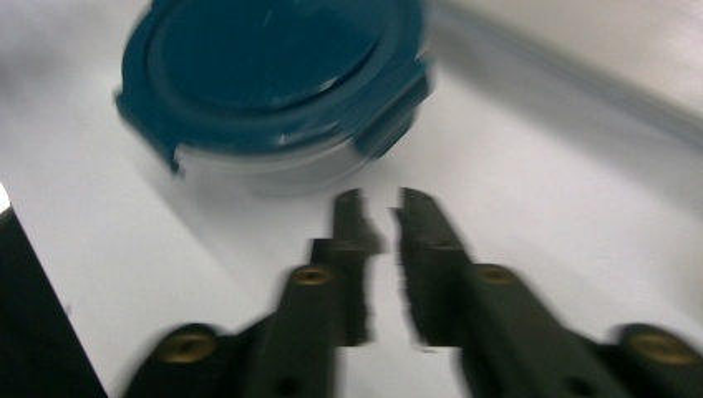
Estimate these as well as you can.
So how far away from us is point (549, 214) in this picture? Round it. 19 cm.
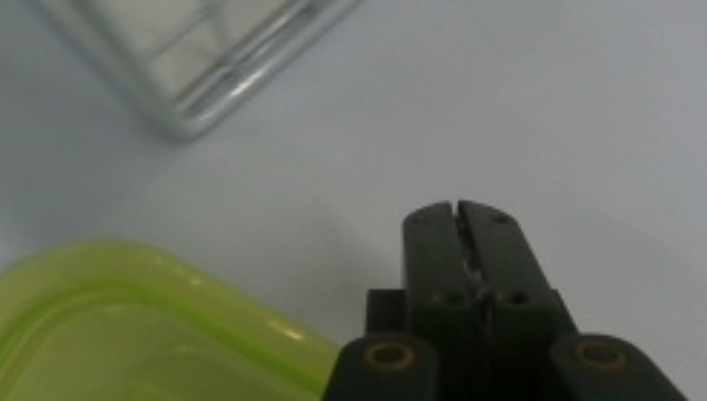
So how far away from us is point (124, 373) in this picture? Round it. 13 cm.
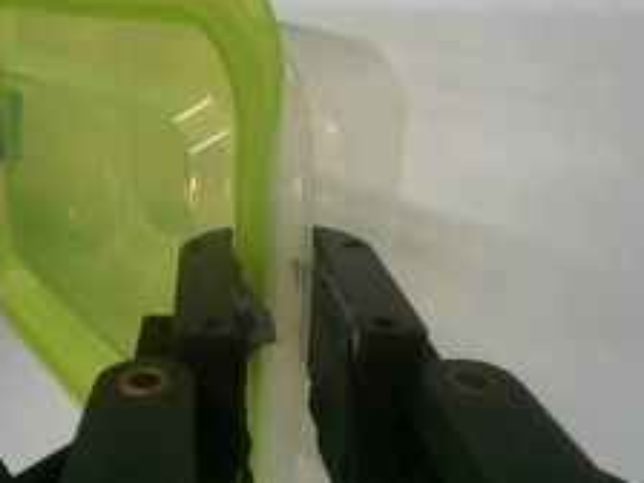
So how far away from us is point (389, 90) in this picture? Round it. 19 cm.
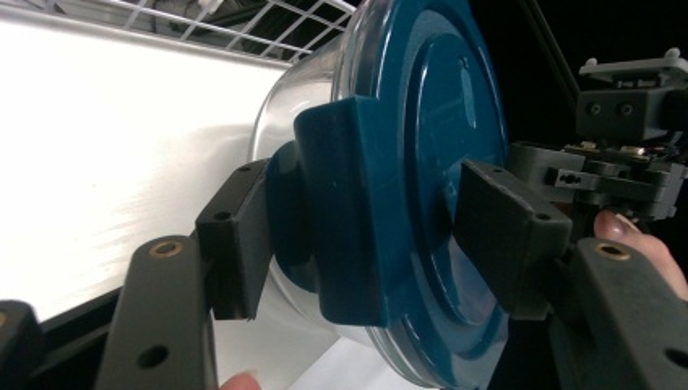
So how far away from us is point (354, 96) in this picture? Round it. 8 cm.
